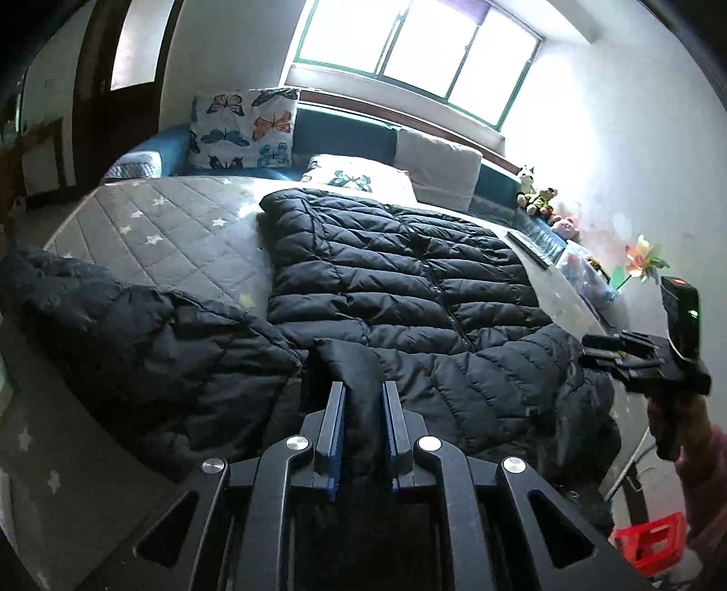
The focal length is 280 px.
what's the real distance the point at (548, 141) to the point at (330, 231)
Options: 8.8 feet | 13.4 feet | 20.5 feet
8.8 feet
Compare the depth of the point at (506, 481) and the point at (548, 141); which is closer to the camera?
Options: the point at (506, 481) | the point at (548, 141)
the point at (506, 481)
How far is the point at (580, 219) to the point at (513, 96)?
Options: 2.4 feet | 5.4 feet | 3.6 feet
5.4 feet
